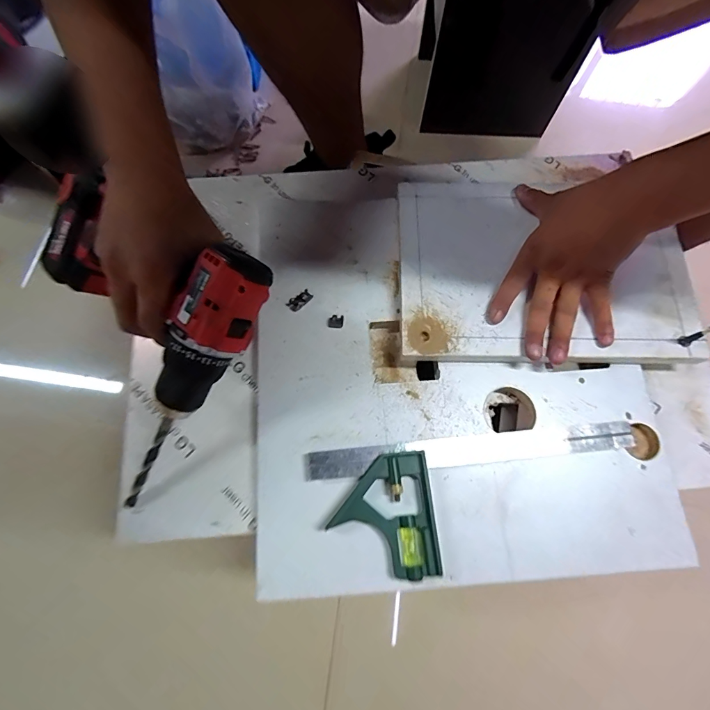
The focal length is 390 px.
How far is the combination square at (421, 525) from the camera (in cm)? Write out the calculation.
Edge pixels: (308, 480), (641, 447)
Actual size ≈ 29.5 cm
Size in pixels = sqrt((641 - 308)^2 + (480 - 447)^2) = 335 px
Distance from the camera = focal length * actual size / size in pixels = 390 * 29.5 / 335 = 34.3 cm
